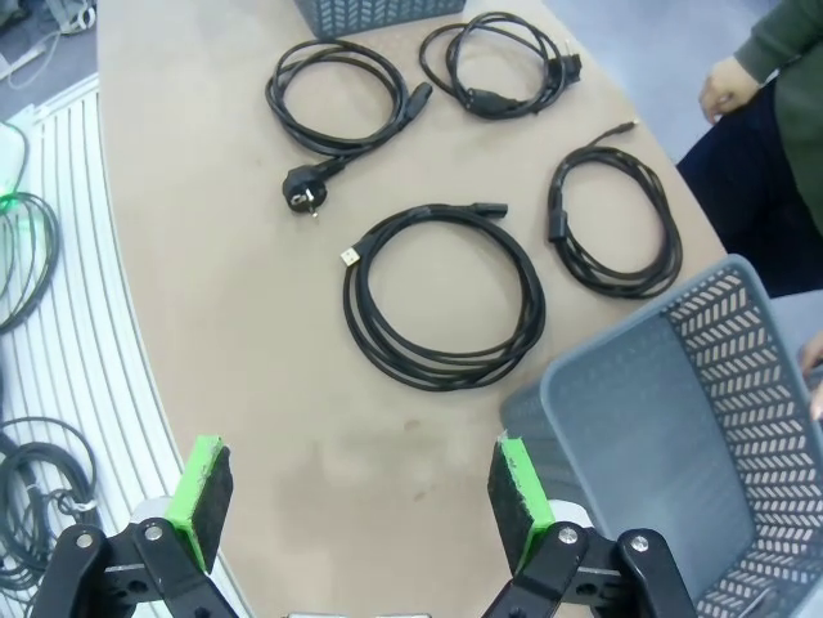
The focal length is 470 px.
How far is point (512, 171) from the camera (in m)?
0.447
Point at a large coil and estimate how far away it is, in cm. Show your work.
Location: (444, 296)
Edges: (401, 211), (481, 386)
Apparent size = sqrt((481 - 401)**2 + (386 - 211)**2) = 192 px
True size ~ 16.7 cm
Distance from the camera = focal length * true size / apparent size = 470 * 16.7 / 192 = 40.9 cm
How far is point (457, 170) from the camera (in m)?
0.441
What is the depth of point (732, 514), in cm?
36.9
